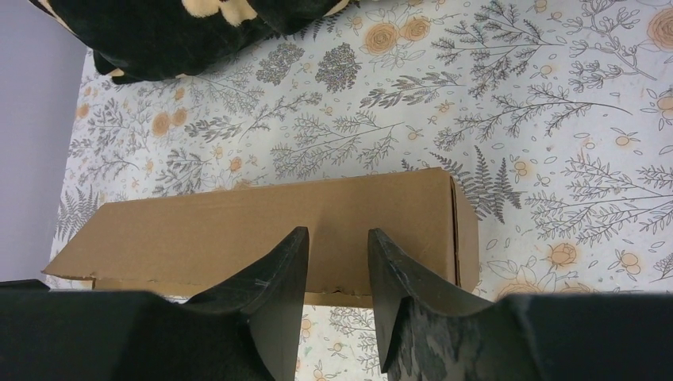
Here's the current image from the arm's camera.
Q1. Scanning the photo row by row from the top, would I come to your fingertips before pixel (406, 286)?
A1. Yes.

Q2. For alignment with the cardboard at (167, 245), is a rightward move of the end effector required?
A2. no

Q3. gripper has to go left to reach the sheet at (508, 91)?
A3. no

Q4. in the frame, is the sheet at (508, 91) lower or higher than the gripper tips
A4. Higher.

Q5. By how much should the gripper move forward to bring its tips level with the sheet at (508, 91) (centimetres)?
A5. Approximately 20.3 cm.

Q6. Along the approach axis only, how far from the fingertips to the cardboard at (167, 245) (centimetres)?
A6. 2.6 cm.

